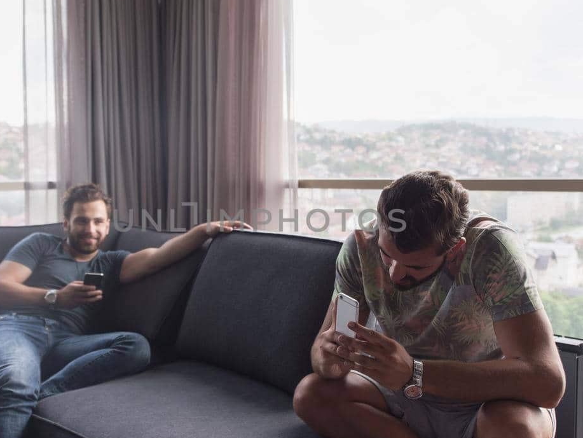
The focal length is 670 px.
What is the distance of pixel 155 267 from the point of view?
2.33m

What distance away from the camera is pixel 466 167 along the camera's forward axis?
280 cm

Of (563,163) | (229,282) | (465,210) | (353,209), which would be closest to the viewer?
(465,210)

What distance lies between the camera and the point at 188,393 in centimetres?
187

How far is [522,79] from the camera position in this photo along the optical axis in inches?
105

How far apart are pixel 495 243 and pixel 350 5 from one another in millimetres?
2013

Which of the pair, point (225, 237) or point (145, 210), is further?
point (145, 210)

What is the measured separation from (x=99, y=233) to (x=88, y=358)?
1.78 feet

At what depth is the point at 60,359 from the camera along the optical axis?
212 centimetres

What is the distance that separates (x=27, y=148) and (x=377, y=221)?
2344 millimetres

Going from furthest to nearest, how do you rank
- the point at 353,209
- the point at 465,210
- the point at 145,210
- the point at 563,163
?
the point at 145,210 > the point at 353,209 > the point at 563,163 > the point at 465,210

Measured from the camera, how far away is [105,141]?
3.57m

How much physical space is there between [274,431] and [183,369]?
0.60 m

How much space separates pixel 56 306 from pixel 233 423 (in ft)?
3.04

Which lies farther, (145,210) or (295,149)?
(145,210)

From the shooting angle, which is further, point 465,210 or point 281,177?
point 281,177

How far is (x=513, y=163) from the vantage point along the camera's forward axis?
106 inches

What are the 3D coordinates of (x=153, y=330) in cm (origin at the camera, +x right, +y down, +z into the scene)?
(-46, 37, 225)

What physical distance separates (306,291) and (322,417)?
437mm

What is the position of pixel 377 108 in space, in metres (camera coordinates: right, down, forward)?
(0.39, -0.50, 3.10)

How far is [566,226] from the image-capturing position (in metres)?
2.56

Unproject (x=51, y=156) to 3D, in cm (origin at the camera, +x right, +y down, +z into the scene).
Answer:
(-122, -32, 337)

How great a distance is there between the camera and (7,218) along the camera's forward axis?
3.41 meters
